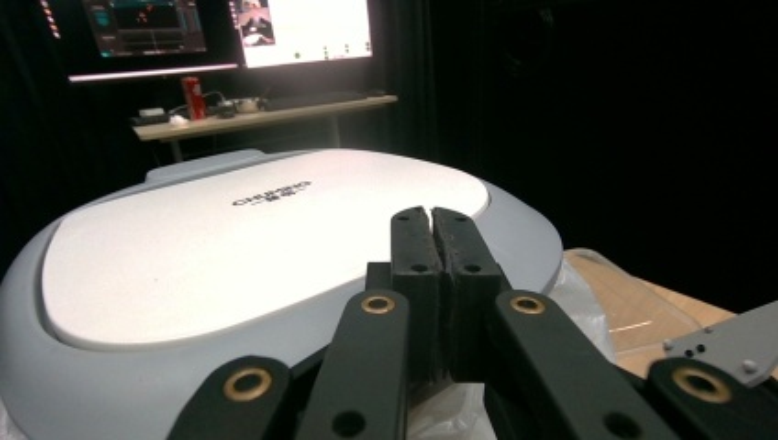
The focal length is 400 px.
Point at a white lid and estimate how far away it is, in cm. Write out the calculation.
Position in the image: (178, 261)
Edges: (43, 294), (484, 188)
Size in pixels = √((484 - 43)² + (294 - 188)²) = 454 px
Actual size ≈ 16.2 cm
Depth = focal length × actual size / size in pixels = 400 × 16.2 / 454 = 14.3 cm
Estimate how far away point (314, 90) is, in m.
1.961
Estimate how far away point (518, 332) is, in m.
0.064
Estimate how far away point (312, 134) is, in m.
1.970
